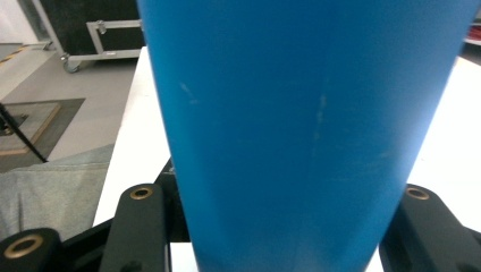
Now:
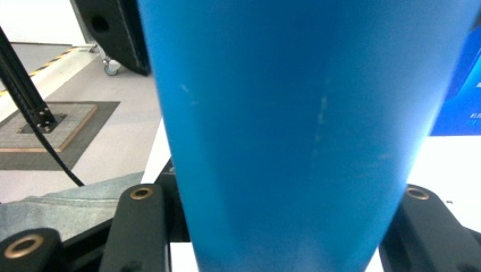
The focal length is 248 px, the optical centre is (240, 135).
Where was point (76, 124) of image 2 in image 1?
[40, 123]
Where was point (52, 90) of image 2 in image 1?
[7, 91]
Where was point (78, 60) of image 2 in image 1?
[32, 59]
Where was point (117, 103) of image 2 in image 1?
[82, 100]
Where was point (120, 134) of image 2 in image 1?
[89, 130]
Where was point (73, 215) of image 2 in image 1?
[58, 178]
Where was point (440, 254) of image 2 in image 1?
on the gripper
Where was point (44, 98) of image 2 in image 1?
[1, 100]
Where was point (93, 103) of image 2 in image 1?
[56, 102]
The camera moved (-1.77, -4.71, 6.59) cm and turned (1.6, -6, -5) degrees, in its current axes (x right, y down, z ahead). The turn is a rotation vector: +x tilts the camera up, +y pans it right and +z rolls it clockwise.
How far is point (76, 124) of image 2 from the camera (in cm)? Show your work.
Same point in image 1: (40, 123)
Lens distortion: small
Corrected for the turn = (40, 123) rotated by (-1.6, 6, 5) degrees = (81, 116)
Disparity in y = 116 - 124 = -8 px, too small to triangulate
Depth by eye ~ 134.9 cm
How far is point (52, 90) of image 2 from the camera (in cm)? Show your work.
Same point in image 1: (7, 91)
Lens distortion: small
Corrected for the turn = (7, 91) rotated by (-1.6, 6, 5) degrees = (57, 84)
Disparity in y = 84 - 90 = -6 px, too small to triangulate
Depth by eye ~ 169.3 cm
